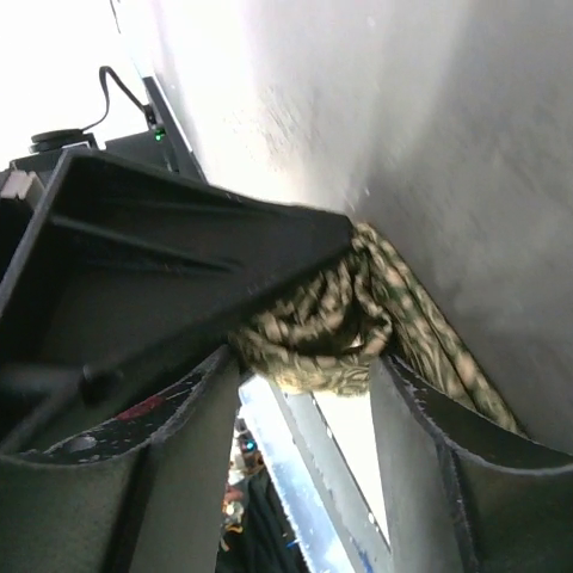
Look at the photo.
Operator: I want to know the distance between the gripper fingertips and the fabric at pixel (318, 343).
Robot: Roughly 15 mm
